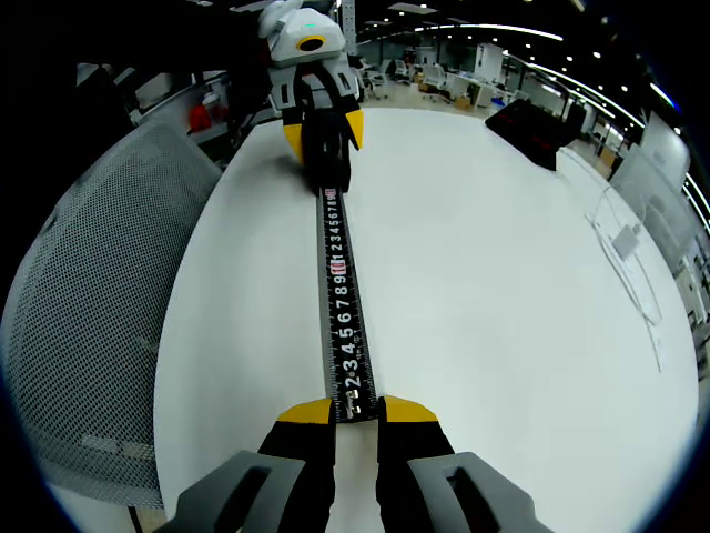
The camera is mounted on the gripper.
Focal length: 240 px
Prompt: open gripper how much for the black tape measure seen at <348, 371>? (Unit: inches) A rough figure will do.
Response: 1

